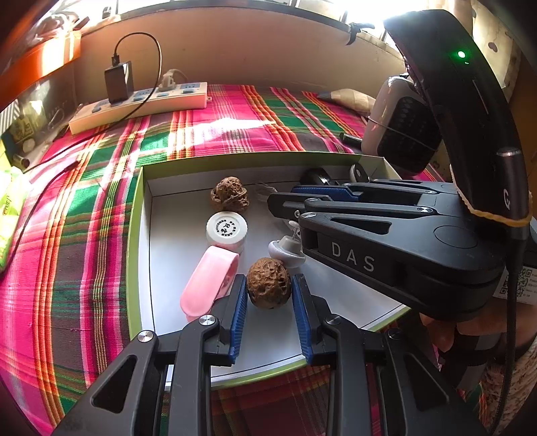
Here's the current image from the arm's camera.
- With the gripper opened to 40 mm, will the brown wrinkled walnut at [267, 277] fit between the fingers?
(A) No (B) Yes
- B
